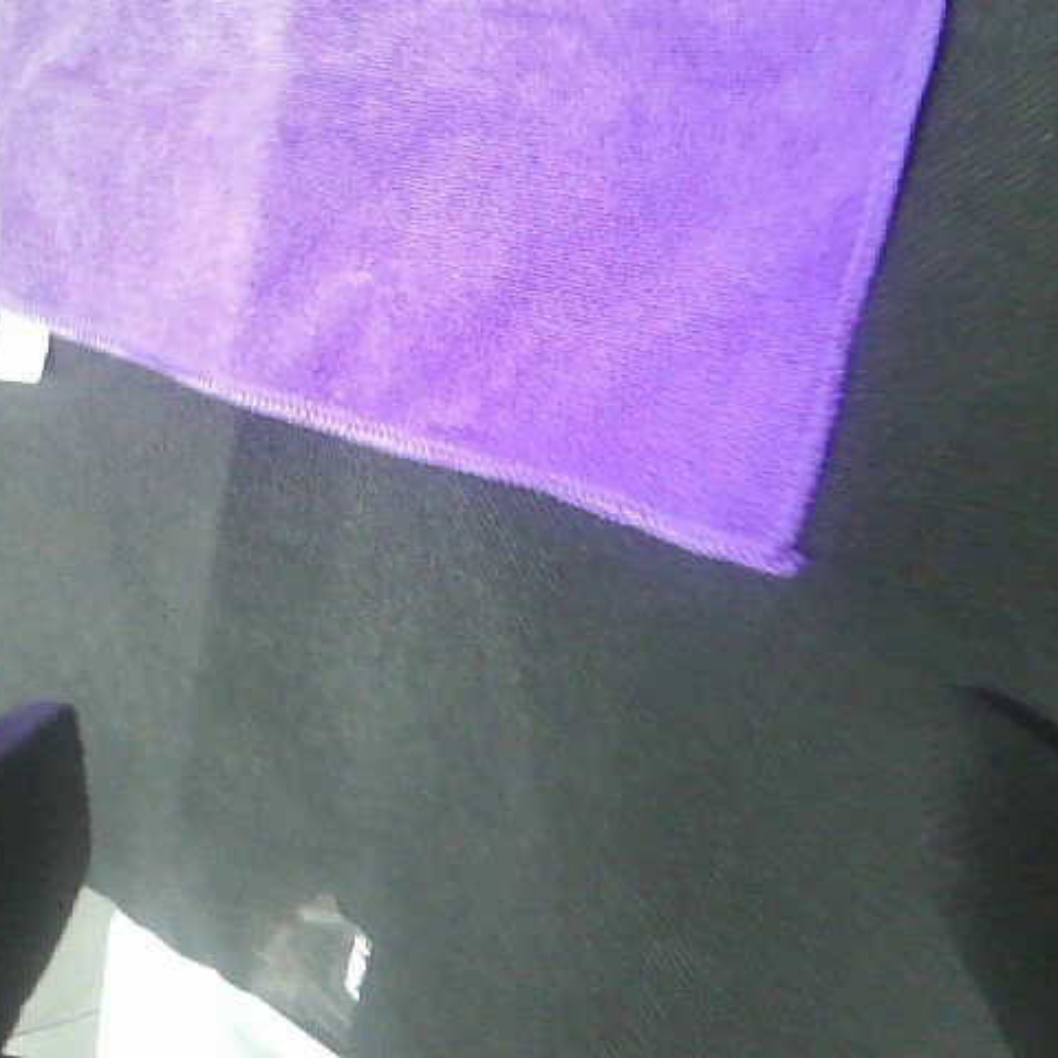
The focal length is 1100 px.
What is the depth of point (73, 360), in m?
0.338
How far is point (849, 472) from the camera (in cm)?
22.1
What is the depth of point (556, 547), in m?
0.258
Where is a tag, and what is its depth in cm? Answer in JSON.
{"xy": [16, 347], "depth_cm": 35.2}
